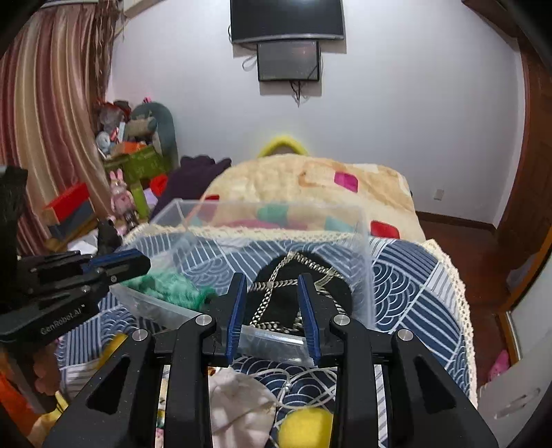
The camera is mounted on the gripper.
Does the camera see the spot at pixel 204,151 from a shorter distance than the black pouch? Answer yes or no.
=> no
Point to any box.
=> 366,276
